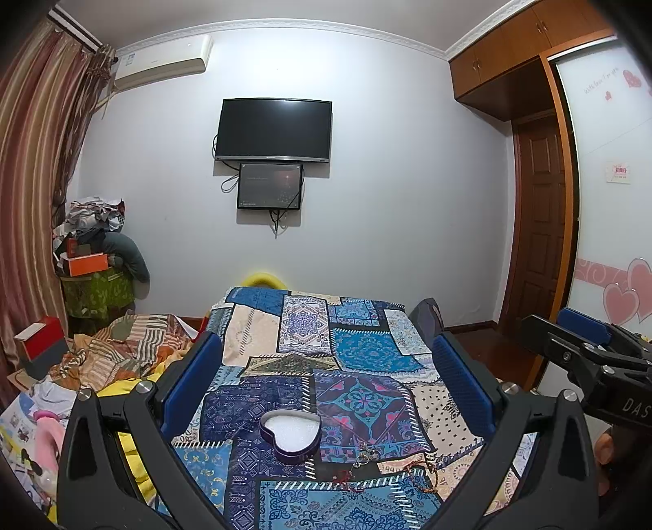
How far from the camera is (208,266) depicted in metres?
1.540

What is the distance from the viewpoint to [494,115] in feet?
5.377

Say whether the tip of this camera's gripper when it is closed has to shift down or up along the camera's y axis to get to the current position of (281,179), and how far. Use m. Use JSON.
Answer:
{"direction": "up", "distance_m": 0.540}

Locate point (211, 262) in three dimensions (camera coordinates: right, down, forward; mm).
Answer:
(-768, -2, 1538)

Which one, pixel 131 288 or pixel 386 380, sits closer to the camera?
pixel 386 380

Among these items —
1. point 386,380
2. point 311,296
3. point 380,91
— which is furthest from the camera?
point 380,91

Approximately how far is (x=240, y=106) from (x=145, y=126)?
2.569 feet

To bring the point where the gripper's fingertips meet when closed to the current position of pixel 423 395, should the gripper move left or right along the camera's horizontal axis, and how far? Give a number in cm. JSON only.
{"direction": "right", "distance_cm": 19.9}

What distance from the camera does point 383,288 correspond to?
175.7 centimetres

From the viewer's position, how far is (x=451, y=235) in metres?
1.765

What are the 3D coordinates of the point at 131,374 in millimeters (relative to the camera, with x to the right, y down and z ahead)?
(-645, 366, 571)

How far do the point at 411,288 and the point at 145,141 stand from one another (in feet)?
7.452

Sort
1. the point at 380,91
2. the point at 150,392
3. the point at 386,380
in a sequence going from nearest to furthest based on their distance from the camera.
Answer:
the point at 150,392, the point at 386,380, the point at 380,91

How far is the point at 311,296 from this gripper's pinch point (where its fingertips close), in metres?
0.880

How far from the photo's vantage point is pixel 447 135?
1625 mm

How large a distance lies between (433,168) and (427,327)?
1152 mm

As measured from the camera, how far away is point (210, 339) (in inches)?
3.80

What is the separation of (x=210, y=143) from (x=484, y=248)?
2.271m

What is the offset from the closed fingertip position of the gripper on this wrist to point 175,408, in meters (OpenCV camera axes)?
(-0.051, 0.014, -0.068)

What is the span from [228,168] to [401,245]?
128.9 centimetres

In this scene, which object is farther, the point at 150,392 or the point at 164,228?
the point at 164,228

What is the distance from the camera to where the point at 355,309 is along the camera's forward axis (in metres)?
0.956

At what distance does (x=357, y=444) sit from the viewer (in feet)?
1.099

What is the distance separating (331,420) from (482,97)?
2.269 metres

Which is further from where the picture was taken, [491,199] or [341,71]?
[491,199]

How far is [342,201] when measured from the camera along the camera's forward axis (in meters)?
1.600

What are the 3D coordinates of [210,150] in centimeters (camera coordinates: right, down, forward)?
(-77.1, -74.2, 140.7)
